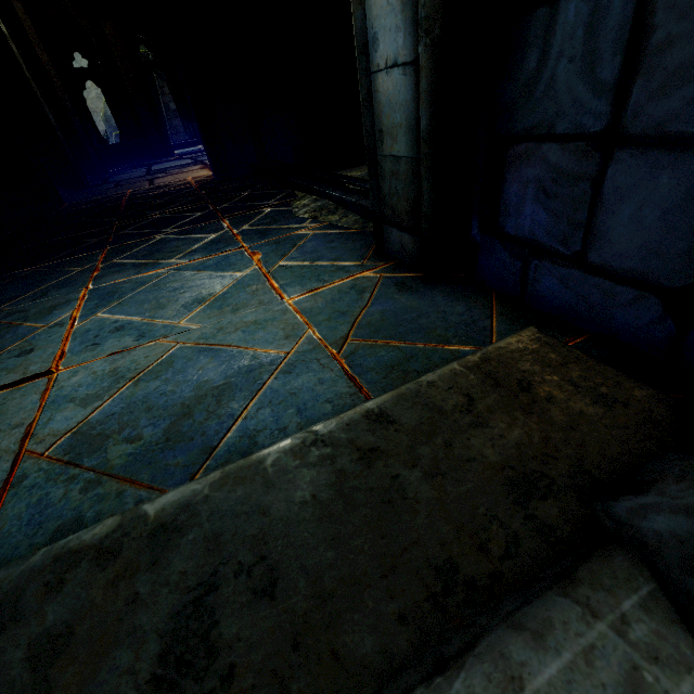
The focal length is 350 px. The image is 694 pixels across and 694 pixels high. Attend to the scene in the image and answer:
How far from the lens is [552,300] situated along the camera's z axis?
53.4 inches

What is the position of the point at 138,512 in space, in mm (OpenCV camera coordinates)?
(-432, 343, 719)

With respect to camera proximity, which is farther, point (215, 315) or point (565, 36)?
point (215, 315)

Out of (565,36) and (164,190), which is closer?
(565,36)

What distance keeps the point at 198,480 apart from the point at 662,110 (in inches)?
56.4

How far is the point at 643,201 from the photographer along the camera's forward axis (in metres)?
0.97

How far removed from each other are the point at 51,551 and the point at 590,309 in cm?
163

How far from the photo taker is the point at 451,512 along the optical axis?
2.06 feet

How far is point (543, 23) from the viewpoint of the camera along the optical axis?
3.43 ft

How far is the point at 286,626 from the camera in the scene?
52cm

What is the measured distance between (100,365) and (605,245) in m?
2.01

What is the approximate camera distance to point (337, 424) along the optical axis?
2.74 ft

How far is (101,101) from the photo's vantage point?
3009 cm

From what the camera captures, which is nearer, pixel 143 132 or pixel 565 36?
pixel 565 36

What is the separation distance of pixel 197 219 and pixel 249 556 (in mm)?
3784

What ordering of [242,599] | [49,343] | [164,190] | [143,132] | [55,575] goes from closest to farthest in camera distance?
[242,599] < [55,575] < [49,343] < [164,190] < [143,132]

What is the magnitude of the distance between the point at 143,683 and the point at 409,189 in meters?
1.87

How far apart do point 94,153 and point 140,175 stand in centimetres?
324

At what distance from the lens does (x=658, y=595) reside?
45 cm

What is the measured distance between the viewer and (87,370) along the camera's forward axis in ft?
4.99

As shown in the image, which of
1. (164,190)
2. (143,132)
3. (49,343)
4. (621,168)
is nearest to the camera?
(621,168)

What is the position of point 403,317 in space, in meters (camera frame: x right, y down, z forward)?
(0.25, -0.13, 1.54)

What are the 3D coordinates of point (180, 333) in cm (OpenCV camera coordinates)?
(-80, -7, 167)
